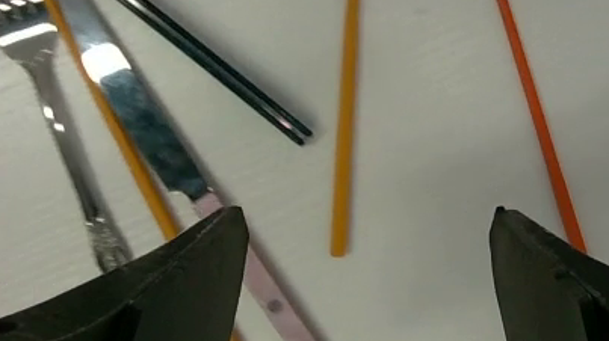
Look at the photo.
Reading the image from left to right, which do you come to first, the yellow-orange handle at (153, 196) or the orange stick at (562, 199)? The yellow-orange handle.
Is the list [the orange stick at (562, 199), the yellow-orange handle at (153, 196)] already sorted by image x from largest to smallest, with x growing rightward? Yes.
